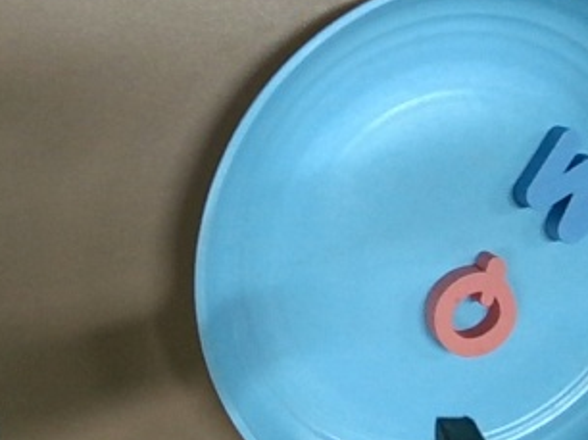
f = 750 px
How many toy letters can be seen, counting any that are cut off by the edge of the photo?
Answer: There are two toy letters in view.
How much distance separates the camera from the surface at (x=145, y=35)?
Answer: 23.7 cm
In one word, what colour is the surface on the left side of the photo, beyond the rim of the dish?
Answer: Brown
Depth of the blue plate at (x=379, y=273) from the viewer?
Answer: 27.2 cm
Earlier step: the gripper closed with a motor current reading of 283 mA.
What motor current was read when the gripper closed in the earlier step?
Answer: The motor current reading was 283 mA.
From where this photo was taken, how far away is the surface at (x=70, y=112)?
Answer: 23.8 cm
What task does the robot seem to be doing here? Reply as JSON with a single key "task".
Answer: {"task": "picking up or placing toy letters on a plate"}
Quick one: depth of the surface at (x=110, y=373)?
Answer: 26.3 cm
